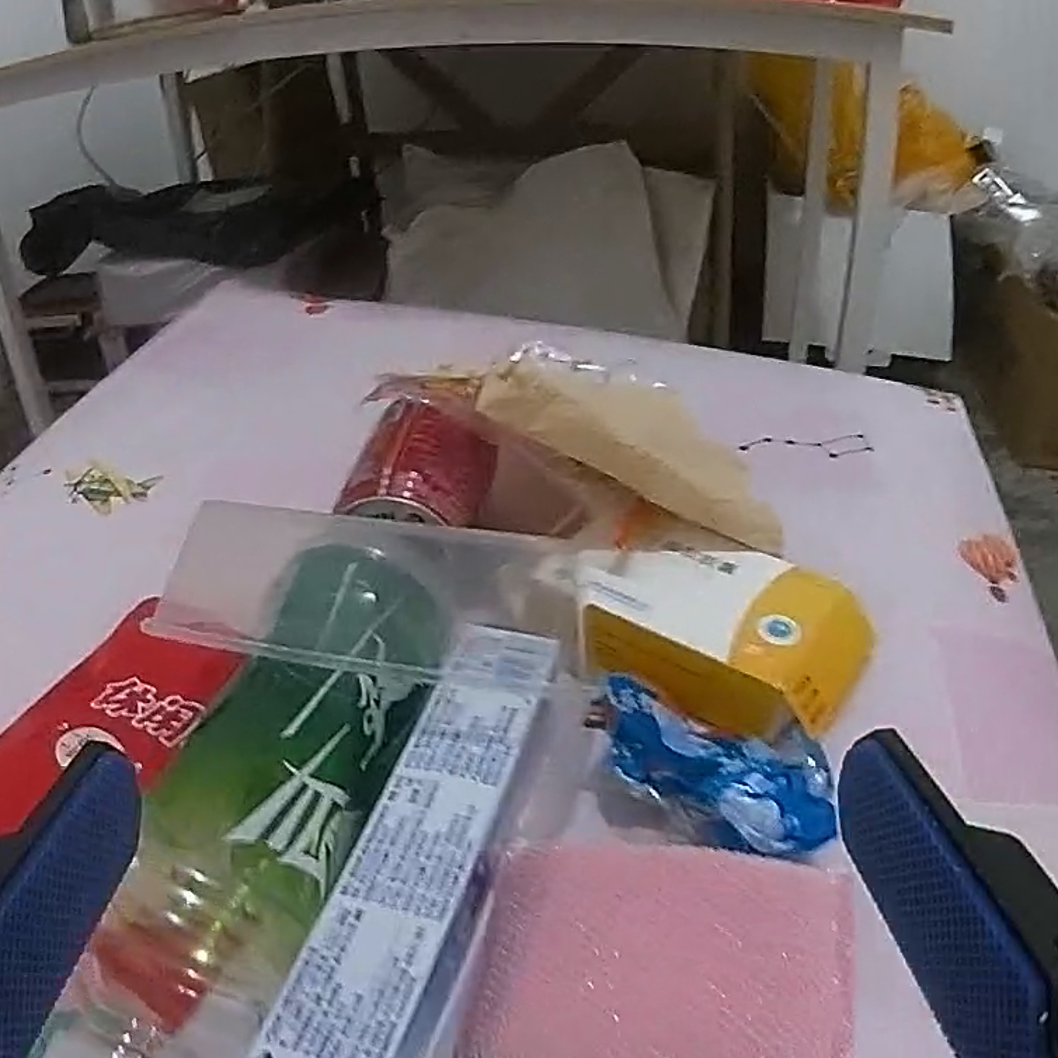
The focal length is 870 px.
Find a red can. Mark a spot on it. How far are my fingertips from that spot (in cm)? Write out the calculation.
Where the fingertips would meet: at (487, 748), depth ≈ 12.9 cm
Red can: at (425, 466), depth ≈ 36.8 cm
Ahead = object depth - fingertip depth = 36.8 - 12.9 = 23.9 cm
Right of the fingertips ≈ -2.4 cm
Down from the fingertips ≈ -5.5 cm
Distance = √(ahead² + right² + down²) = √(23.9² + (-2.4)² + (-5.5)²) = 24.6 cm
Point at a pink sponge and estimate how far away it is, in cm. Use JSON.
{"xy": [684, 980], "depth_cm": 20.5}
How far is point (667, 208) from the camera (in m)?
1.330
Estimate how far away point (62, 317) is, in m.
1.560
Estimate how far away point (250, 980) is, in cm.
19.7
